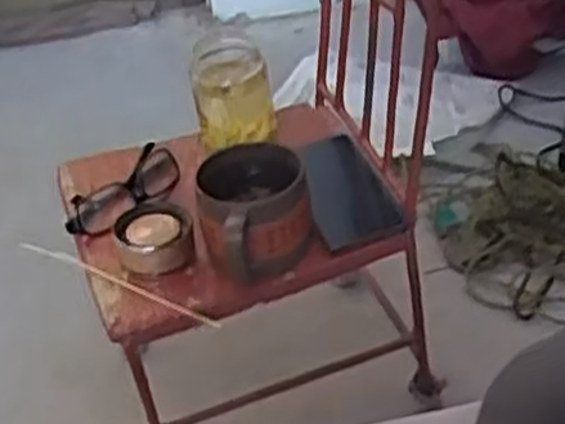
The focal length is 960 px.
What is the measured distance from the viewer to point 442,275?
1148 mm

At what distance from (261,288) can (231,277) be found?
1.12 inches

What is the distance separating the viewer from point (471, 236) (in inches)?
46.47

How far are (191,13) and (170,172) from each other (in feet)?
2.76

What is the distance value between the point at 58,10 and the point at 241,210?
1.04 meters

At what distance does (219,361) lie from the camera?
1.05m

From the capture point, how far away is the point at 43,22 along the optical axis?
1.72m

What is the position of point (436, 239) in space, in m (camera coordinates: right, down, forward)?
(0.195, 0.034, 1.203)

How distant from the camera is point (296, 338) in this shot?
106.4cm

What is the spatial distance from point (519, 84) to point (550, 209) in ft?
1.09

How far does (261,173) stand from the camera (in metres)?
0.84

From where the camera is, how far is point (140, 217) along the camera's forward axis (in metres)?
0.83

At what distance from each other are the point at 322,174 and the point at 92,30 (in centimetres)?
86.9

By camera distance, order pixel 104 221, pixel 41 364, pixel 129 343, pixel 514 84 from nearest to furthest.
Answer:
pixel 129 343
pixel 104 221
pixel 41 364
pixel 514 84

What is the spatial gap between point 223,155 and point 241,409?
239 millimetres

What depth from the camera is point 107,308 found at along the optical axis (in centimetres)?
78.2

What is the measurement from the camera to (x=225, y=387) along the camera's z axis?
1077 mm

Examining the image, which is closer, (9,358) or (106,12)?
(9,358)

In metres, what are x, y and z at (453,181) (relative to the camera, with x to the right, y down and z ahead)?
(0.225, -0.041, 1.253)

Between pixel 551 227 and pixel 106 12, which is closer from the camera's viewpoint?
pixel 551 227

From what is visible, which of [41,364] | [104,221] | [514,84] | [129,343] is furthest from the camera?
[514,84]

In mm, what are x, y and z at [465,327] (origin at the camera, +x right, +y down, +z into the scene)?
(202, 128, 1056)
